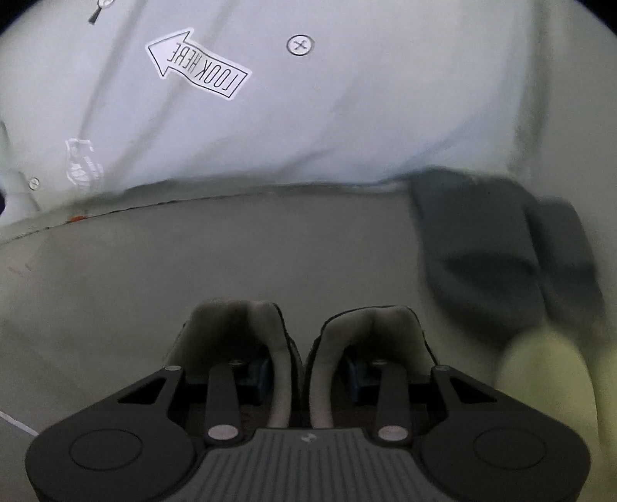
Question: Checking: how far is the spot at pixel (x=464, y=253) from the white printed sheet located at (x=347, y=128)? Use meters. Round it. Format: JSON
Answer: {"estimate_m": 0.20}

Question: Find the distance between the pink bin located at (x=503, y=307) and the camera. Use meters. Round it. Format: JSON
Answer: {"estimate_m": null}

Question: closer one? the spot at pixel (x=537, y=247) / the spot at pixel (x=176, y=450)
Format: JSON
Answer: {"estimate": "spot at pixel (x=176, y=450)"}

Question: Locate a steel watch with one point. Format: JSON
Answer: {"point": null}

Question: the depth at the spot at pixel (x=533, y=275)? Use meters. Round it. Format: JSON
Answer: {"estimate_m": 0.21}

